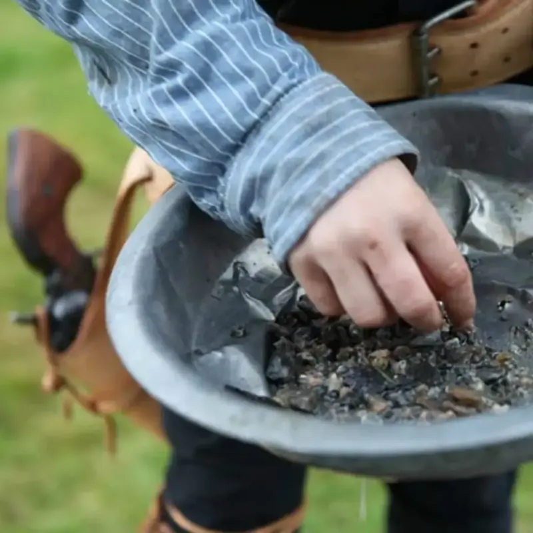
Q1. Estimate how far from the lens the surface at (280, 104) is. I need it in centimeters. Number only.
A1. 71.0

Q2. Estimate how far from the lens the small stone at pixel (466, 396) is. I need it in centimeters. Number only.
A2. 73.9

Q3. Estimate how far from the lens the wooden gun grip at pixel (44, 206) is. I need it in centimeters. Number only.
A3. 111.7

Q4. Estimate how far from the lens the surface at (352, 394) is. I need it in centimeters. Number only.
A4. 75.4

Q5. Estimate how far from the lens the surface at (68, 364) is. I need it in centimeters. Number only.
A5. 108.1

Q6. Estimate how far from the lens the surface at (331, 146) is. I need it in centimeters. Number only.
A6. 69.6

